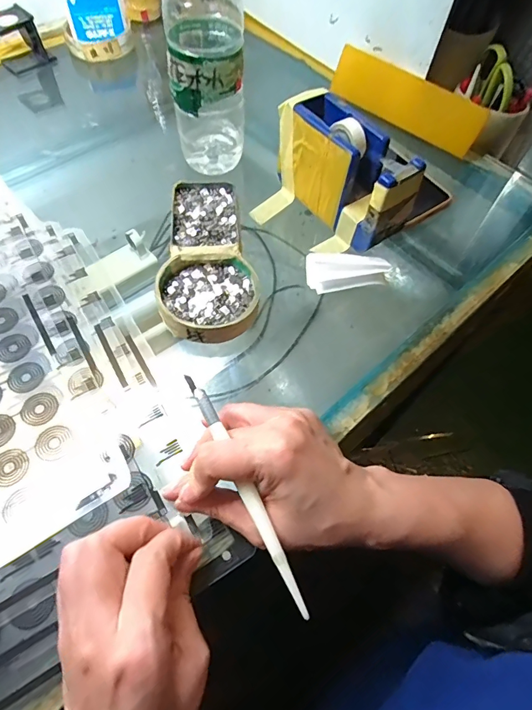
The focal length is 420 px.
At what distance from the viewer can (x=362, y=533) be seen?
0.800 feet

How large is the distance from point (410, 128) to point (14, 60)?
0.493 m

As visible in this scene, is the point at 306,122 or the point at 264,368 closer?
the point at 306,122

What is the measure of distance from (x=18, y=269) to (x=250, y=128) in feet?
1.536

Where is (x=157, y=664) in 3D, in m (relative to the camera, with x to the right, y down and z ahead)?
(-0.048, 0.135, 0.184)

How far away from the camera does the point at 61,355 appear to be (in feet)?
1.045

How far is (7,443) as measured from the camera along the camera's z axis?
28.2 centimetres

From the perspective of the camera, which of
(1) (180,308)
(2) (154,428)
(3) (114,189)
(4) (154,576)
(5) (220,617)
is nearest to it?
(4) (154,576)

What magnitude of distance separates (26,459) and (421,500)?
0.257m

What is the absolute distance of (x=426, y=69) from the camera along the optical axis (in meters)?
0.466

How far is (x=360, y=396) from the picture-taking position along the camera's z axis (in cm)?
32.4

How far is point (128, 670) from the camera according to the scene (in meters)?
0.180

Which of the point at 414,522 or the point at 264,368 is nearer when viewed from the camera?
the point at 414,522

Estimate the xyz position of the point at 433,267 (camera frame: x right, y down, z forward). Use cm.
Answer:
(24.7, -12.9, 61.8)

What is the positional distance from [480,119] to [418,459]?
2.820ft

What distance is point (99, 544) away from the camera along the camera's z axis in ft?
0.686

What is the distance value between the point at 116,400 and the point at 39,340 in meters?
0.085

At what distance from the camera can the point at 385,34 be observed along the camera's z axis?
0.477 meters

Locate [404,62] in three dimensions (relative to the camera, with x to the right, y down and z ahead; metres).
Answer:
(0.157, -0.332, 0.478)

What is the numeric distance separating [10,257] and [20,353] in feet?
0.335

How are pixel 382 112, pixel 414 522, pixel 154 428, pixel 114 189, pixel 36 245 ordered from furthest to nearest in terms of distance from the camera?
pixel 114 189, pixel 382 112, pixel 36 245, pixel 154 428, pixel 414 522

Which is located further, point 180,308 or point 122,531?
point 180,308

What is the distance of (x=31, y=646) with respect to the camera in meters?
0.232
